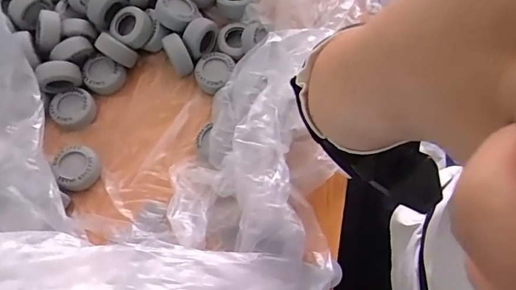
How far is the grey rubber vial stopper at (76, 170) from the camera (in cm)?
50.2
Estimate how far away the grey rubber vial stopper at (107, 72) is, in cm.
55.1
